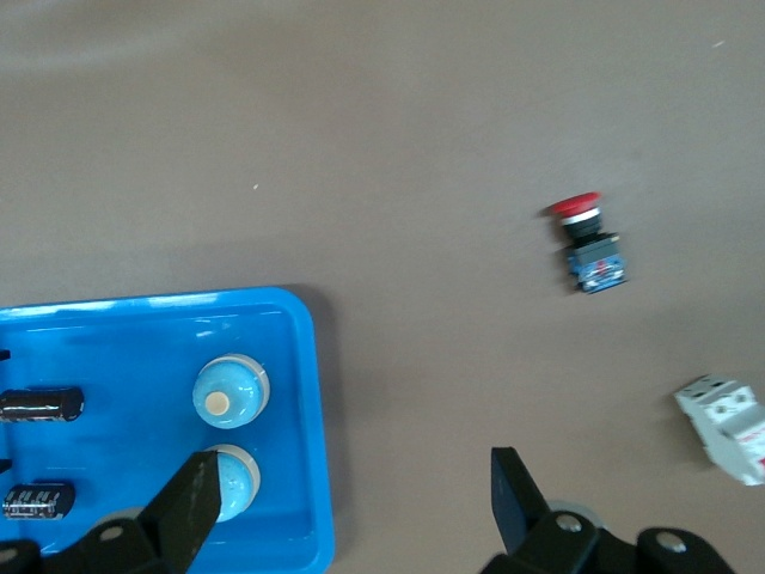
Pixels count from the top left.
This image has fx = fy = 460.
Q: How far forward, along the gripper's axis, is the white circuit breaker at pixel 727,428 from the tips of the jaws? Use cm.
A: around 18.0cm
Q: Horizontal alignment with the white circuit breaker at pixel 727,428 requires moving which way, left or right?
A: right
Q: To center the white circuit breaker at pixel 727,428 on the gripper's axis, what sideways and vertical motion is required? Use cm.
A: right by 27.7cm, then down by 7.0cm
